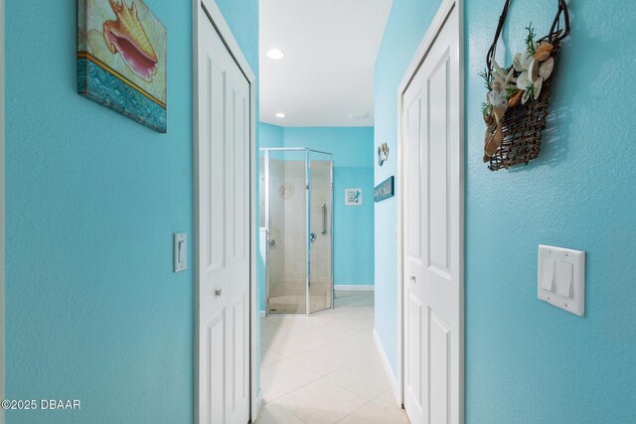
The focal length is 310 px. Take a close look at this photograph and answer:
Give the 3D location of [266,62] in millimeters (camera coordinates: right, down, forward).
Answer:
(-475, -1393, 2914)

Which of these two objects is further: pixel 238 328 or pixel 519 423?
pixel 238 328

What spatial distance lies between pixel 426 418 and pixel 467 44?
1622 mm

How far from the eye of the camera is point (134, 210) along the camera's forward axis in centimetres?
78

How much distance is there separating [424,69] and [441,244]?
85cm

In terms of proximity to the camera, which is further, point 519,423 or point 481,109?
point 481,109

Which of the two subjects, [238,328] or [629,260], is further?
[238,328]

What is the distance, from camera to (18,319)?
0.47 meters

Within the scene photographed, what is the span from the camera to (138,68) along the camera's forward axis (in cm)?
75

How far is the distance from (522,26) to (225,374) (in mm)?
1611

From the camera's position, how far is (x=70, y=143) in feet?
1.88

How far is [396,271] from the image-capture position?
7.13 ft

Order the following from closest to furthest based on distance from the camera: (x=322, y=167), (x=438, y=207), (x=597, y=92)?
(x=597, y=92)
(x=438, y=207)
(x=322, y=167)

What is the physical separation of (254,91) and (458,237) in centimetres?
147

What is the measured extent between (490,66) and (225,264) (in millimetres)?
1226

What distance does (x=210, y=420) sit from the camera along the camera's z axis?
1.23 meters

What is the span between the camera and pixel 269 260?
397 centimetres

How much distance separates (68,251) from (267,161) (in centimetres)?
339

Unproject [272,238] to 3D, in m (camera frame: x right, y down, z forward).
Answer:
(-0.57, 0.34, 3.98)

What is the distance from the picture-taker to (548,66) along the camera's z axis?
2.09ft

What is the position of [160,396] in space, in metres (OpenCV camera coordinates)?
(-0.45, 0.53, 0.90)

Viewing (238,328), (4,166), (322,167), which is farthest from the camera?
(322,167)

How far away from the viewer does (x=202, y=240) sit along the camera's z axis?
1.14 metres
